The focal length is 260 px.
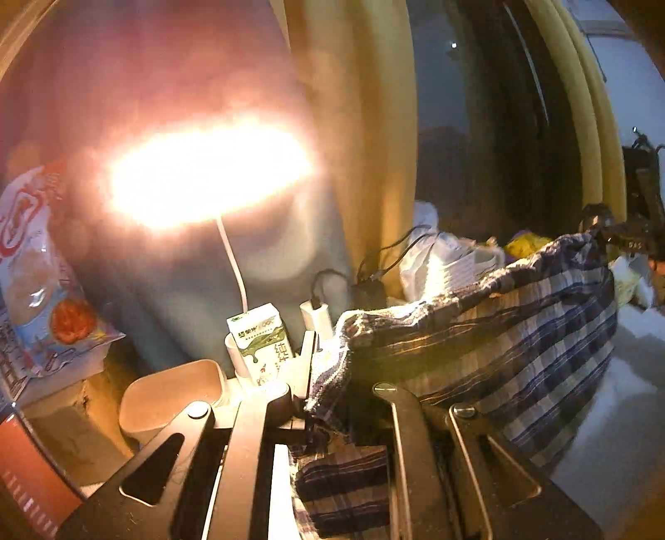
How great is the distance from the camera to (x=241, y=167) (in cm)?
23.5

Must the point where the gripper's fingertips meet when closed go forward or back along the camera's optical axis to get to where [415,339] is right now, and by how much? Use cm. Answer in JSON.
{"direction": "back", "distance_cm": 2.3}

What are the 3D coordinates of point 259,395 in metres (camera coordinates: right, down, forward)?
(-0.023, 0.039, 0.075)

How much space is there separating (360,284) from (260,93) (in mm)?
293

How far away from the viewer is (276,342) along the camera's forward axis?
30.9 centimetres

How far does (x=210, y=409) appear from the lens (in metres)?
0.066

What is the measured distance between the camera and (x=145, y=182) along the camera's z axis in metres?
0.218

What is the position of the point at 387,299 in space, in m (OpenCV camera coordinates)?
(0.091, 0.038, 0.393)

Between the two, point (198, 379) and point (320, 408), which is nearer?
point (320, 408)

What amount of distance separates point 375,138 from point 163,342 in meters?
0.414

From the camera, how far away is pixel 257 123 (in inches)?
8.69

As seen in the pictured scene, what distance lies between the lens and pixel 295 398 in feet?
0.250

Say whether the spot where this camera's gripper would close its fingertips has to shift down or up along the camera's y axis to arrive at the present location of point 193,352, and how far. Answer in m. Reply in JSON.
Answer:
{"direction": "down", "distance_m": 0.077}

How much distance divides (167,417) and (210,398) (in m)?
0.068

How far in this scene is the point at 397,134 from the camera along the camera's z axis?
1.010 ft

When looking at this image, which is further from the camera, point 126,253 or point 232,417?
point 126,253

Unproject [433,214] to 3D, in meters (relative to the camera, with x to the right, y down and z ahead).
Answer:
(0.202, -0.118, 0.456)

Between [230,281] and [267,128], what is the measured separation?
187 millimetres

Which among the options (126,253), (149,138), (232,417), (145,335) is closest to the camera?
(232,417)

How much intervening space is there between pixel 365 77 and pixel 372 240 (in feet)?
0.811

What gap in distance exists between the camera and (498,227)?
64.8 cm

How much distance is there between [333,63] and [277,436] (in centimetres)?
39.8

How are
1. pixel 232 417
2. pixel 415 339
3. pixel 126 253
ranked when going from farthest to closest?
1. pixel 126 253
2. pixel 415 339
3. pixel 232 417

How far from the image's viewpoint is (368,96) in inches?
11.31

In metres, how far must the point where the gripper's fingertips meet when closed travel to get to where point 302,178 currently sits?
0.190

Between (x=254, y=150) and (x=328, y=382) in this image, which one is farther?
(x=254, y=150)

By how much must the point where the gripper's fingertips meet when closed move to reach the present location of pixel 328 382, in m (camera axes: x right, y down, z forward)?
(0.000, 0.001, -0.051)
